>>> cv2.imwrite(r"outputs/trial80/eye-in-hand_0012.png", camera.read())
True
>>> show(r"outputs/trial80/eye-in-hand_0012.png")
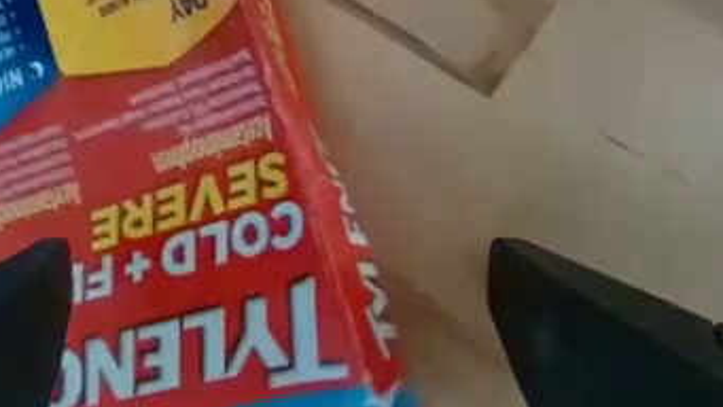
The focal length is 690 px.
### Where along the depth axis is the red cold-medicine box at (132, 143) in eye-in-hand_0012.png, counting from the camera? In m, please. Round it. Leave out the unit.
0.10

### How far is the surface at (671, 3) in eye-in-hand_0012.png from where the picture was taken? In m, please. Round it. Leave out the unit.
0.11

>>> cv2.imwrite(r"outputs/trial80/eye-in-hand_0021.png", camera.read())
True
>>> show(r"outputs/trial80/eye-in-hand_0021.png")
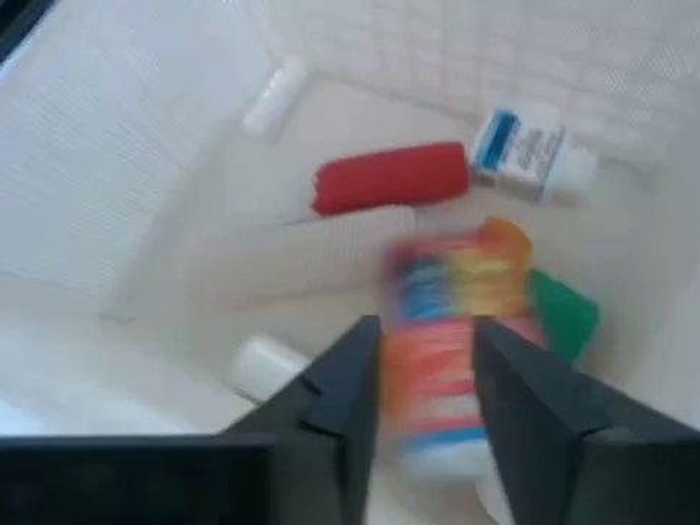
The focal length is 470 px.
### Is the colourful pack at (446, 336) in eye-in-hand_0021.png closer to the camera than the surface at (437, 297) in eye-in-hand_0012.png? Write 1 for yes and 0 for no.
0

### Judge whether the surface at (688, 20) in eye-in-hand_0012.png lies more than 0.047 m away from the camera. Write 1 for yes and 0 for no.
1

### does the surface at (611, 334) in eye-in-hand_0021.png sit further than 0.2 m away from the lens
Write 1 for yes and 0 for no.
1

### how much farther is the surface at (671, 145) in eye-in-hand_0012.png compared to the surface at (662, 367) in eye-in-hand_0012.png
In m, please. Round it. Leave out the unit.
0.03

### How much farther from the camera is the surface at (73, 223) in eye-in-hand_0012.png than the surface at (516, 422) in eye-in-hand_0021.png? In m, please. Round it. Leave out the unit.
0.03

